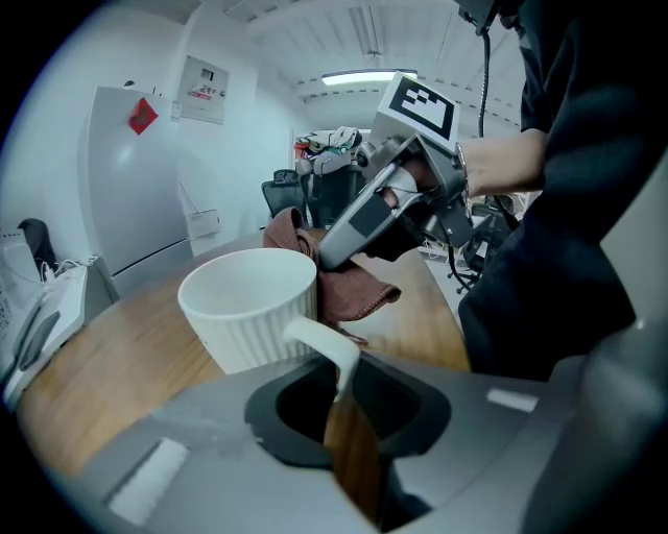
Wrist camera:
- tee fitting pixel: Not in view.
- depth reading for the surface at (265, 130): 144.4 cm.
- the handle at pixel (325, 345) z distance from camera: 8.2 cm.
